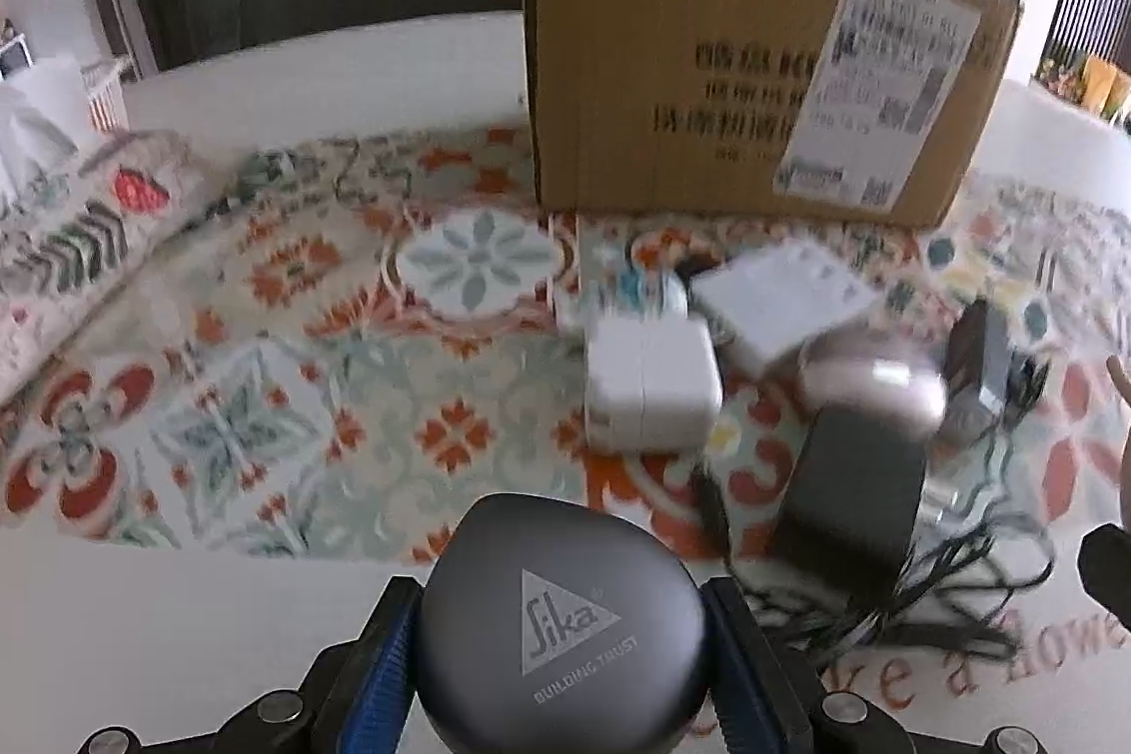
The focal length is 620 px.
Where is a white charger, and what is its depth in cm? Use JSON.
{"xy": [653, 385], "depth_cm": 19.4}
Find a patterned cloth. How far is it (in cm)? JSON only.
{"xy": [343, 359], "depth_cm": 24.2}
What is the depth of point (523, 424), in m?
0.221
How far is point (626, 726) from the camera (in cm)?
8.9
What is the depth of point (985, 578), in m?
0.180
